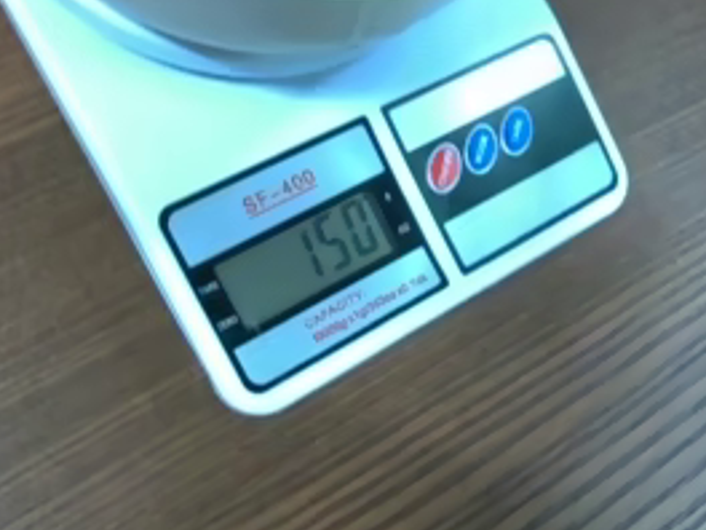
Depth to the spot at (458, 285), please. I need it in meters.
0.259 meters
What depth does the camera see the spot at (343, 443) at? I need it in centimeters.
25.4 centimeters
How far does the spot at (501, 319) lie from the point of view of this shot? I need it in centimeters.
27.7 centimeters
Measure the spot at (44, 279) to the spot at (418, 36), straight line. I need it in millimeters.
129 millimeters
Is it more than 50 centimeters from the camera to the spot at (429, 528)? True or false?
false
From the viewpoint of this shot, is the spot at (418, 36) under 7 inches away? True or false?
false
